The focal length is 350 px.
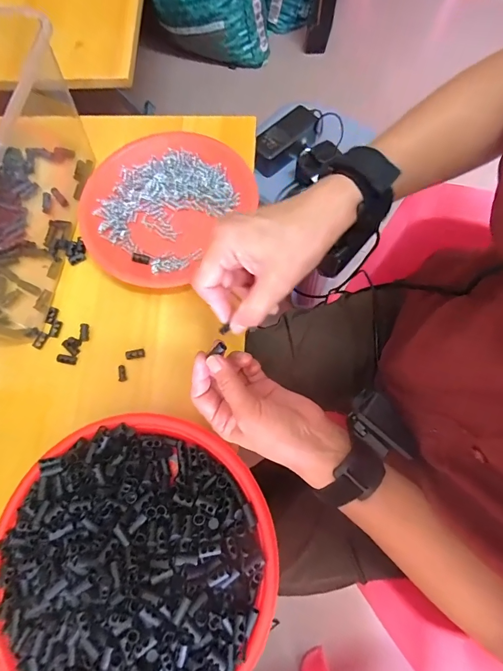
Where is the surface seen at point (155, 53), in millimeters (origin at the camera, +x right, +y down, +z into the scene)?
(-316, -924, 1153)

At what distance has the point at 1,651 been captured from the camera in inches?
10.92

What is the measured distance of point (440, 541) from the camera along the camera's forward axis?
27.2 centimetres

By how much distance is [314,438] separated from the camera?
0.285 meters

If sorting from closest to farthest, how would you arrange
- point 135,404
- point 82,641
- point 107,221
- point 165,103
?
point 82,641
point 135,404
point 107,221
point 165,103

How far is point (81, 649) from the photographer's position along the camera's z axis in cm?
26.5

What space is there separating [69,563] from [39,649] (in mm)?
67

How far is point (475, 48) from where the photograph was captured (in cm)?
130.9

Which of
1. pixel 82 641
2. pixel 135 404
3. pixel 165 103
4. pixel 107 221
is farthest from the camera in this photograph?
pixel 165 103

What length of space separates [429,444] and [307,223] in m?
0.214

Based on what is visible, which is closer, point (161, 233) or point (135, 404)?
point (135, 404)

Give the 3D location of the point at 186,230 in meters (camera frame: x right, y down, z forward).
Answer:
(-0.074, -0.120, 0.404)

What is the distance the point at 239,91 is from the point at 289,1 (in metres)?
0.287

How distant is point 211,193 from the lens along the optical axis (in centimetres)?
40.9

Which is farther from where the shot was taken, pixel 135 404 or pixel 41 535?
pixel 135 404

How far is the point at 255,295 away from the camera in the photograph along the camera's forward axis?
0.868 feet

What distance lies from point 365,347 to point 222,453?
0.743 ft

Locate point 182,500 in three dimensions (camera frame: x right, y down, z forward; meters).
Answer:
(-0.060, 0.144, 0.305)

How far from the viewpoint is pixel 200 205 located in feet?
1.346

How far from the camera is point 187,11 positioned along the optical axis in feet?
3.289

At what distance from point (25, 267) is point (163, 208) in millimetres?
171

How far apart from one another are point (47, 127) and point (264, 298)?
38.5 cm

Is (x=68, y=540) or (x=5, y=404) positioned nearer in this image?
(x=68, y=540)
